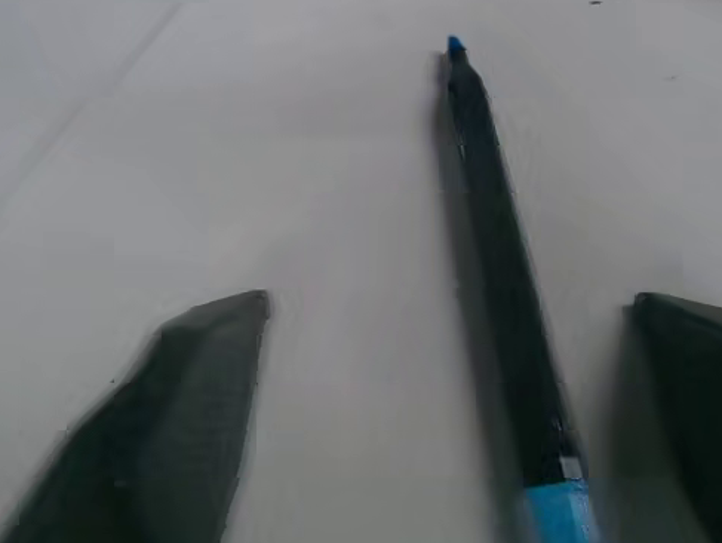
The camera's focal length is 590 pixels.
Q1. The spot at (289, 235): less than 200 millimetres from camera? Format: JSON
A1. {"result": true}

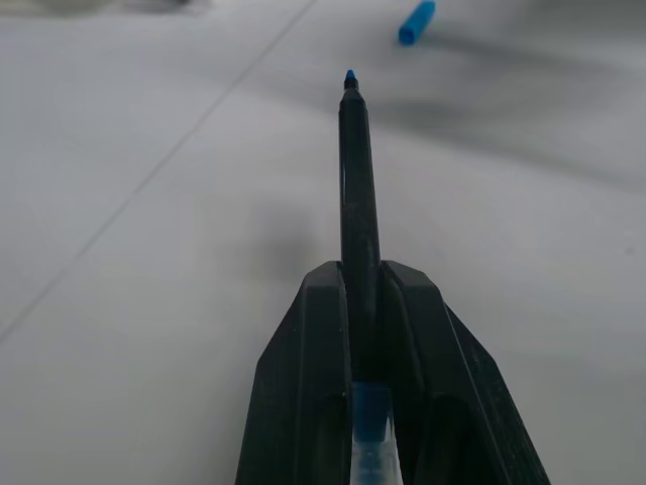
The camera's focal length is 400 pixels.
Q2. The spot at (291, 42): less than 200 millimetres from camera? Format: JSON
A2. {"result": false}

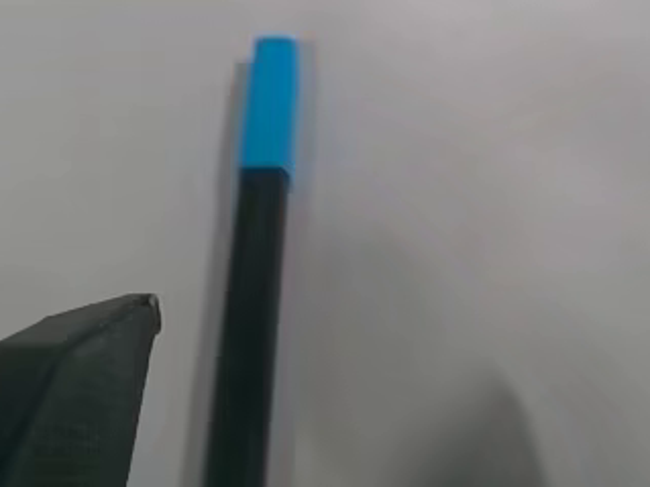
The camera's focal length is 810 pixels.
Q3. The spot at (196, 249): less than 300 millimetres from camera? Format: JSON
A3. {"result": true}

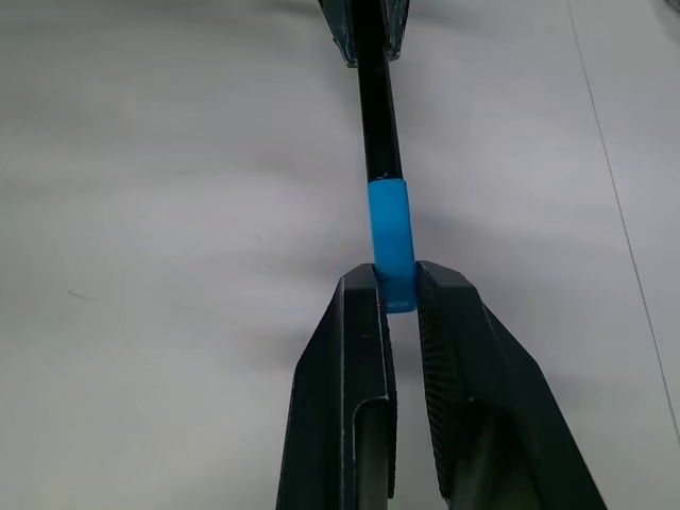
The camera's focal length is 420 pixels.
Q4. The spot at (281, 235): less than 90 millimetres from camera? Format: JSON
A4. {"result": false}

